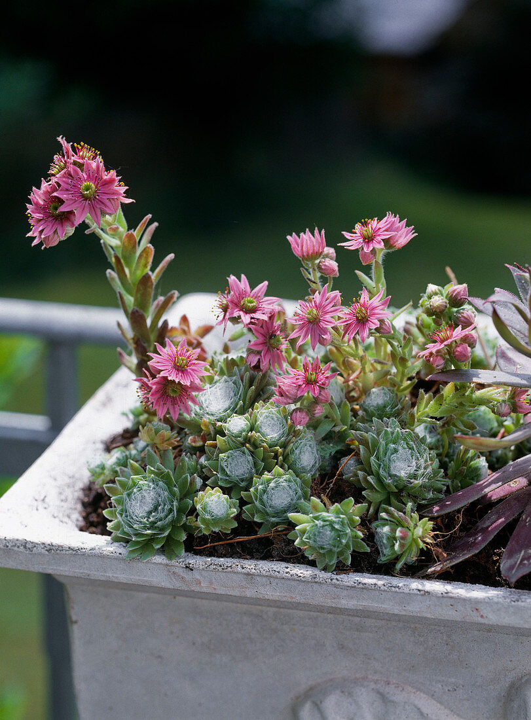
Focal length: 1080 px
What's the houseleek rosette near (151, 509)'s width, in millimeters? 34mm.
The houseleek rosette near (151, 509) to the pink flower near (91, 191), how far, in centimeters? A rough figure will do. 10cm.
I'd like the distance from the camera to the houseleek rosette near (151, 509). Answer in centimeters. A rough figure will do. 34cm.
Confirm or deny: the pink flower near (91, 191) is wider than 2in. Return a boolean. False
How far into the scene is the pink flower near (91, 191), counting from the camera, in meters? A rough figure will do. 0.34m.
